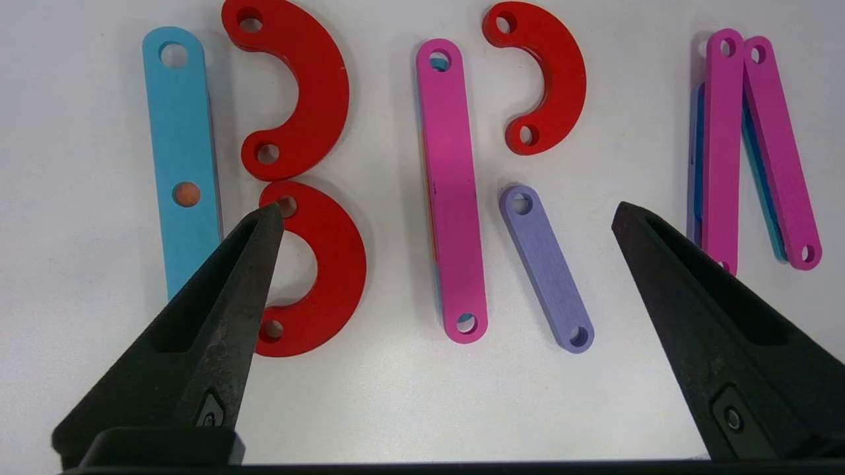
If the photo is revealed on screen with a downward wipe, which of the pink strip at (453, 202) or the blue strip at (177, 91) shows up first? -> The blue strip.
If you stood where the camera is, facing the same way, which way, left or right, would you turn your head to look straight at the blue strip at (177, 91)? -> Left.
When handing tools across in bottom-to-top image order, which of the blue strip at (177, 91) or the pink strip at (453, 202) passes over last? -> The blue strip.
